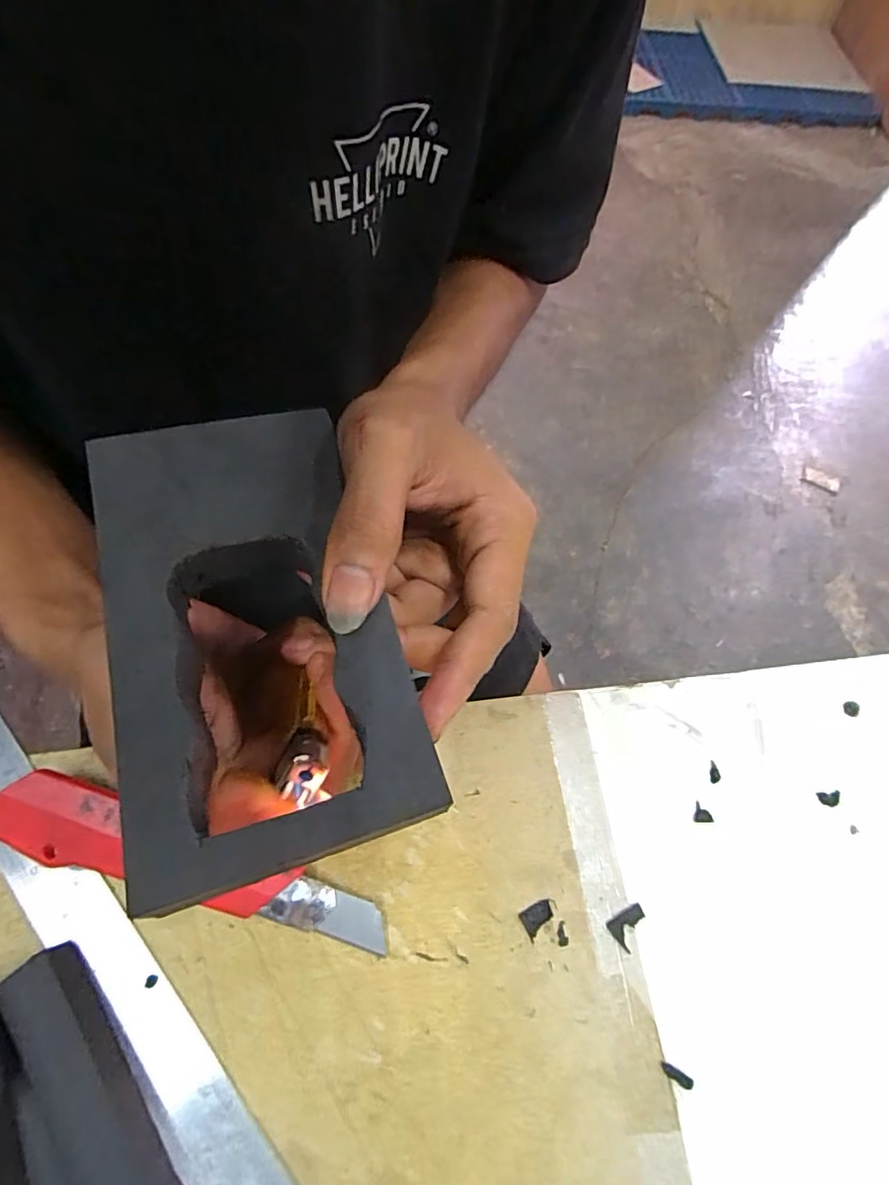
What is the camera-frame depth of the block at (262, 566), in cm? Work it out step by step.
Edges: (220, 421), (291, 869)
True size across the view ≈ 13.6 cm
Apparent size = √((291 − 220)² + (869 − 421)²) = 454 px
Focal length ≈ 540 px
Distance = focal length × true size ÷ apparent size = 540 × 13.6 ÷ 454 = 16.2 cm
